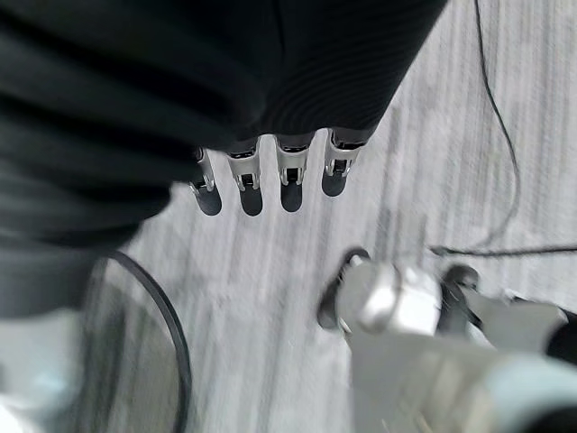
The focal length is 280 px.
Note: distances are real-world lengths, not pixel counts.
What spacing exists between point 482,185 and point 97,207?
0.77 m

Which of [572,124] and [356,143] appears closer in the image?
[356,143]

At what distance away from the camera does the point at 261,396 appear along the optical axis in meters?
0.63

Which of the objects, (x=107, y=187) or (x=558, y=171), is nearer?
(x=107, y=187)

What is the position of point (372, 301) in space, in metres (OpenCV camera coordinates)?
(0.102, 0.074, 0.297)

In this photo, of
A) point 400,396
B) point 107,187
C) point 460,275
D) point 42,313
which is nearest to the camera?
point 107,187

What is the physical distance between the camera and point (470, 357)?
145mm

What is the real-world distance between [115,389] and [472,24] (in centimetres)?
114.9

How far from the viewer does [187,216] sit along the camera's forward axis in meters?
0.62

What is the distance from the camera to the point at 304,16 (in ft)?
0.17

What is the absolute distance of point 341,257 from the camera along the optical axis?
62.8 centimetres

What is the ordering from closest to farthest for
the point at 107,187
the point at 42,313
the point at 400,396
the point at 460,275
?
the point at 107,187 < the point at 42,313 < the point at 400,396 < the point at 460,275

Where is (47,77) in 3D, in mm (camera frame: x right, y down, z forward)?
(-33, -22, 41)

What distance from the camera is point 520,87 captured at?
0.64 m

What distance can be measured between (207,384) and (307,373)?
0.22 metres

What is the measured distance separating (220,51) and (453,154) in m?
0.74

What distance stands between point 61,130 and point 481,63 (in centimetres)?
87.1

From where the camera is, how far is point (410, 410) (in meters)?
0.16

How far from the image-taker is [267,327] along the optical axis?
0.63 metres

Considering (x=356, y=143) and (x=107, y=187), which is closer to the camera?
(x=107, y=187)

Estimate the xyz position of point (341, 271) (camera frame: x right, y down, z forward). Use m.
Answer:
(0.147, 0.090, 0.628)

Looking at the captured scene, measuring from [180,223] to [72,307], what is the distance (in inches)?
20.67

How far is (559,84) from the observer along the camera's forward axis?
631 millimetres
